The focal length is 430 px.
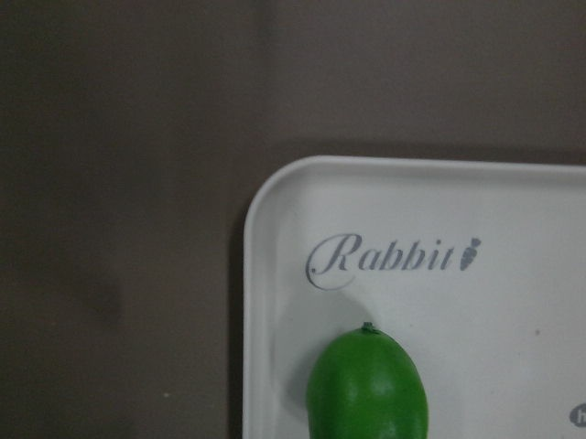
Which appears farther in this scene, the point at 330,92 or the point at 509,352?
the point at 509,352

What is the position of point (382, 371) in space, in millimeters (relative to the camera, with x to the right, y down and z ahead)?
(36, 60, 172)

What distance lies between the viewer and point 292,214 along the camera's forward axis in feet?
0.642

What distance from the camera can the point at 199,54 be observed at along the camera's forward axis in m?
0.178

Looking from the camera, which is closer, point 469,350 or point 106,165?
point 106,165

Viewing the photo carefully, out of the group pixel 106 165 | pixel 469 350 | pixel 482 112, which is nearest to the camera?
pixel 106 165

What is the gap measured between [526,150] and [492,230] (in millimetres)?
43

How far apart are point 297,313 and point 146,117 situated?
0.112 metres

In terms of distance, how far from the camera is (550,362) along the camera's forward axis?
23.6 cm

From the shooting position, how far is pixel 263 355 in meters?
0.206

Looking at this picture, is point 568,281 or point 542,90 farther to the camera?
point 568,281

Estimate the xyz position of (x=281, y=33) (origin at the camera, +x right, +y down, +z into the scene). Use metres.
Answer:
(-0.005, -0.080, 0.181)

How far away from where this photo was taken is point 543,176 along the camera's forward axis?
0.670 ft

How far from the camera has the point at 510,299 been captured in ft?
0.734

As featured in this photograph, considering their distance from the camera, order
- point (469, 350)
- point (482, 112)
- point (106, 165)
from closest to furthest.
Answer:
1. point (106, 165)
2. point (482, 112)
3. point (469, 350)

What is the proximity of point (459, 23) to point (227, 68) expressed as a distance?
107 millimetres

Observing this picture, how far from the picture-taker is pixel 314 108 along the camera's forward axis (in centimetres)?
19.0

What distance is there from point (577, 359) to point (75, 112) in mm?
285

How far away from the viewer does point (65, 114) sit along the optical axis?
0.570 feet

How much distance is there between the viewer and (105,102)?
0.575 feet

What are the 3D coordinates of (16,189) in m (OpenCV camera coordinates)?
(-0.115, -0.013, 0.176)

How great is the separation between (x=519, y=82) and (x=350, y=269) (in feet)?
0.396

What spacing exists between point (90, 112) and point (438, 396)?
219mm
